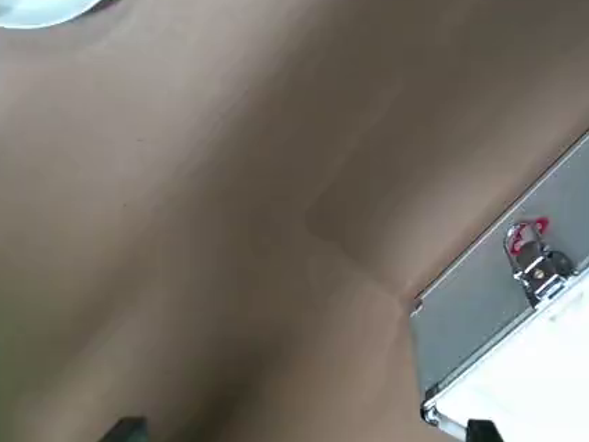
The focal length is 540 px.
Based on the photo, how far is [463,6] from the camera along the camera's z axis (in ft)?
1.110

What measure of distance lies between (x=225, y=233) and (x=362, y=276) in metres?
0.116

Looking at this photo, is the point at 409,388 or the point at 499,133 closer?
the point at 499,133

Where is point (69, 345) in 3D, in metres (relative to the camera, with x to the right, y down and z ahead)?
(-0.205, 0.115, 0.504)

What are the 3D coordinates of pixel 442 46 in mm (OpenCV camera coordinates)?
(97, -114, 350)

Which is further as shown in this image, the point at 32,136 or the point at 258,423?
the point at 258,423

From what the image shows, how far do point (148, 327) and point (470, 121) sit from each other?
0.321 metres

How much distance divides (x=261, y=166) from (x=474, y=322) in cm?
18.7

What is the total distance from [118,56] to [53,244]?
0.169 m

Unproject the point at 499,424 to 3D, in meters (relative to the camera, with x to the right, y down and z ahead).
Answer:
(0.141, 0.141, 0.352)

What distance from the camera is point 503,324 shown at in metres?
0.319

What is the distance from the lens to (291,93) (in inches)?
14.76

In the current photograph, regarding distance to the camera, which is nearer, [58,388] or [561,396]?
[561,396]

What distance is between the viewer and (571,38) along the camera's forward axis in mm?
339

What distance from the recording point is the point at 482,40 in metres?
0.347

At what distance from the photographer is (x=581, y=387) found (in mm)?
332

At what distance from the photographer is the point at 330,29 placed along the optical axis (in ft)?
1.159

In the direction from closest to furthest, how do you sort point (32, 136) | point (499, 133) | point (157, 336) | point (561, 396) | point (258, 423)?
point (561, 396) → point (499, 133) → point (32, 136) → point (157, 336) → point (258, 423)

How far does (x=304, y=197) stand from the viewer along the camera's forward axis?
1.347ft

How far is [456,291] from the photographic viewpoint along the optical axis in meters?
0.387

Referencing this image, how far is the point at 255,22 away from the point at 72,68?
5.11 inches

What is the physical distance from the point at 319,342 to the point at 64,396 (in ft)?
0.865

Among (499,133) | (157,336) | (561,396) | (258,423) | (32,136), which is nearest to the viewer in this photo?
(561,396)
